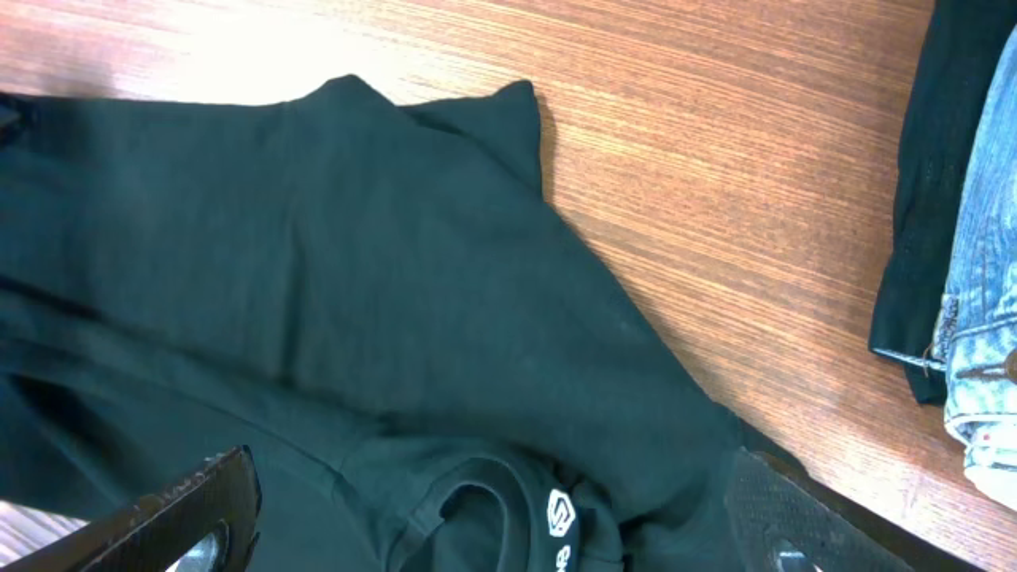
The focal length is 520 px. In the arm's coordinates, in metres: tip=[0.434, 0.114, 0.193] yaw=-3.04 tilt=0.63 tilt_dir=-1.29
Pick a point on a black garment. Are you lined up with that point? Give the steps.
Black garment: at (919, 224)
Going straight down, the gripper lands at: (550, 415)
Error right in the image ≈ 0.190 m
Error up in the image ≈ 0.097 m
Image right, in the arm's axes = (cos(yaw), sin(yaw)) = (cos(-3.04), sin(-3.04)) = (-0.995, -0.101)
Image up, in the arm's axes = (-sin(yaw), cos(yaw)) = (0.101, -0.995)
Move = error right × image right + error up × image up = 0.190 × (-0.995, -0.101) + 0.097 × (0.101, -0.995) = (-0.179, -0.116) m
Goal = tip + move = (0.434, 0.114) + (-0.179, -0.116) = (0.255, -0.002) m
Distance to move = √((-0.179)² + (-0.116)²) = 0.213 m
Lined up (within 0.02 m)? 0.213 ≥ 0.02, so no
